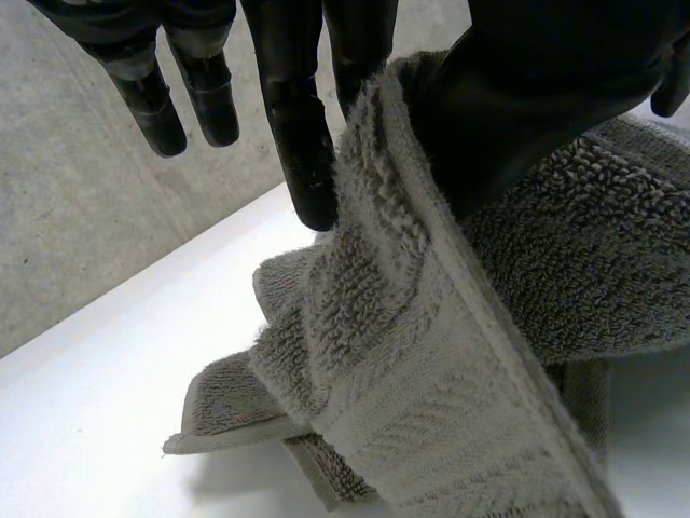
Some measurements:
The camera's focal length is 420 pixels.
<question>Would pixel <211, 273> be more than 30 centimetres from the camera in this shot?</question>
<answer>yes</answer>
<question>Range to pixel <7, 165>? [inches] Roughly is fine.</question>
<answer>approx. 23 inches</answer>
